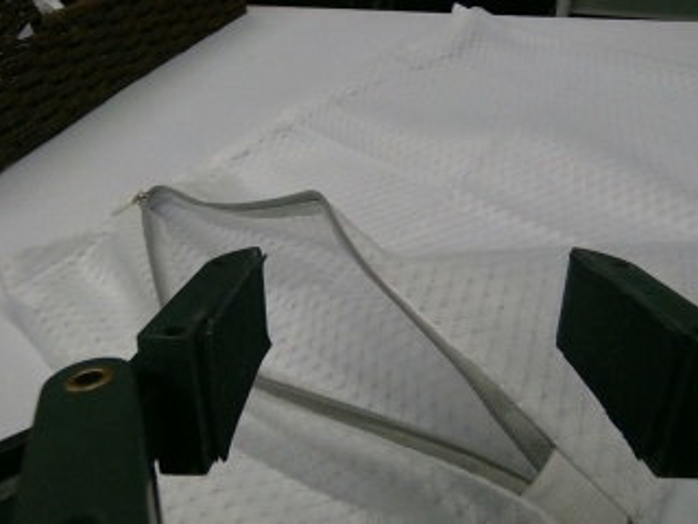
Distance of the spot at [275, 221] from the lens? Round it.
Close to 9 inches.
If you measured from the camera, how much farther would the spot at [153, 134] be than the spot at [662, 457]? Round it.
The gap is 11 inches.
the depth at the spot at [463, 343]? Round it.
Around 7 inches.
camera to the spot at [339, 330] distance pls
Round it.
7 inches.
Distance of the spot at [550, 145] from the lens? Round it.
Close to 10 inches.
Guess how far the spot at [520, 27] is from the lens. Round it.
15 inches or so.
